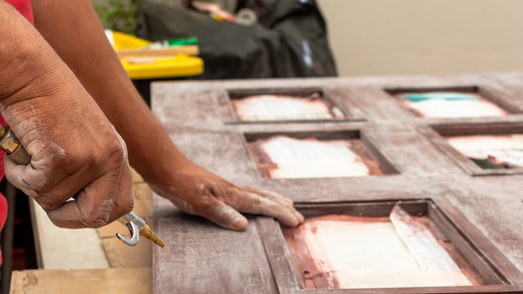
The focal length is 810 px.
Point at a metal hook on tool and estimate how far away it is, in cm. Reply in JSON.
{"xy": [132, 227], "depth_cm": 63.8}
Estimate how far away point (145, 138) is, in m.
0.801
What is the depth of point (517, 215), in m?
0.820
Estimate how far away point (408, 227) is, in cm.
82.9
